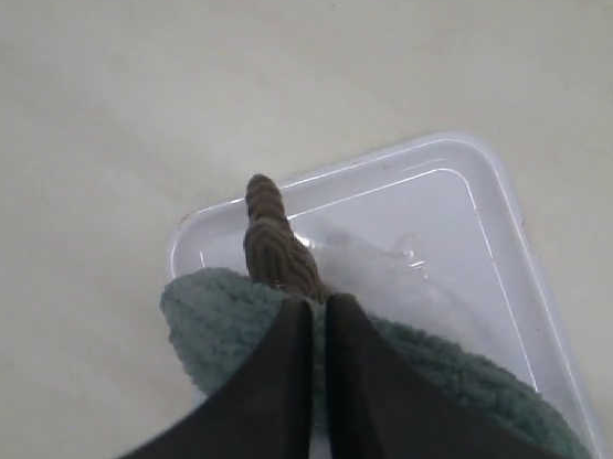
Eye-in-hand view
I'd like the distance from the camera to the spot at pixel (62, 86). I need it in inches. 13.1
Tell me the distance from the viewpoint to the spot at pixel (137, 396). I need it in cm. 31.5
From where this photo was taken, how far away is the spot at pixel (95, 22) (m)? 0.331
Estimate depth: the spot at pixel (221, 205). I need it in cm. 31.1
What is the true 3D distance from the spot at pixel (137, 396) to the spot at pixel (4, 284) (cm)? 10.6
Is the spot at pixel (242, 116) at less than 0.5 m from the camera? yes
